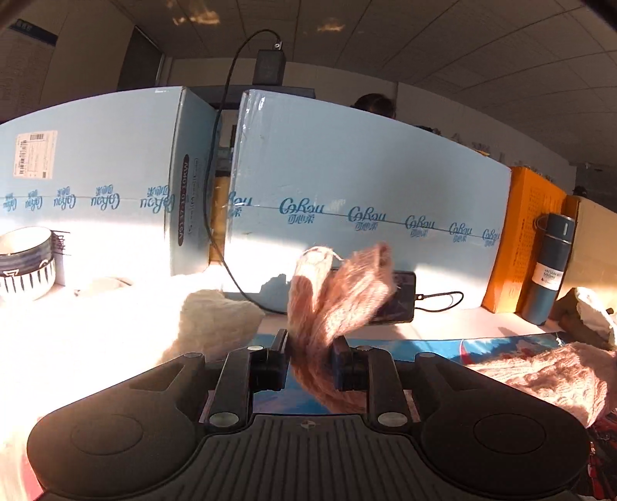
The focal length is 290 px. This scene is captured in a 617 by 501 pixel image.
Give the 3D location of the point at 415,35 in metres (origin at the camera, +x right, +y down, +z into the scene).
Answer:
(1.070, -2.333, 2.074)

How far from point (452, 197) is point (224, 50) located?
13.141 ft

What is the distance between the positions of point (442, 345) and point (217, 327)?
11.04 inches

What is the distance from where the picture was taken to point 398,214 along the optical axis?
37.3cm

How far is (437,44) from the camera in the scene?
2.10 meters

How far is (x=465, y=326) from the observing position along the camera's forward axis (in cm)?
40.6

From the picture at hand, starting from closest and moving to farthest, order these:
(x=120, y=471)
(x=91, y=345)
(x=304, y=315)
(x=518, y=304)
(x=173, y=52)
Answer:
1. (x=120, y=471)
2. (x=304, y=315)
3. (x=91, y=345)
4. (x=518, y=304)
5. (x=173, y=52)

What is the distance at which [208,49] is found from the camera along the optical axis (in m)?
2.87

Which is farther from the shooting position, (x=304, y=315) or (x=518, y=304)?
(x=518, y=304)

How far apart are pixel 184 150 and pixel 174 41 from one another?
3.86 m

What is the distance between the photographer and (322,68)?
3.38 metres

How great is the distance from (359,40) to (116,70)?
8.881 ft

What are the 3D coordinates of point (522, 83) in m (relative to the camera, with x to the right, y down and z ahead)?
(2.497, -2.136, 2.147)

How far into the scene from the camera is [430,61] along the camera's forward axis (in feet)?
8.42

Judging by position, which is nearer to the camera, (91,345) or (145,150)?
(91,345)

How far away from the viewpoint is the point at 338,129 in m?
0.32

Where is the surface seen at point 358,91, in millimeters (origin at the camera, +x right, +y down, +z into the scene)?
(697, -2464, 3502)

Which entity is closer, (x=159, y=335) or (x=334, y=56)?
(x=159, y=335)

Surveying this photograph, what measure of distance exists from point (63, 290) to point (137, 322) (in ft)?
0.81

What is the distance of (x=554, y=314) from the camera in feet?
1.50

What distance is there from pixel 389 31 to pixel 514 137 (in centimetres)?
308.7

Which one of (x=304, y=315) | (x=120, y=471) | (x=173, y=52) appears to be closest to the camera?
(x=120, y=471)

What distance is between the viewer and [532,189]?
1.351 feet
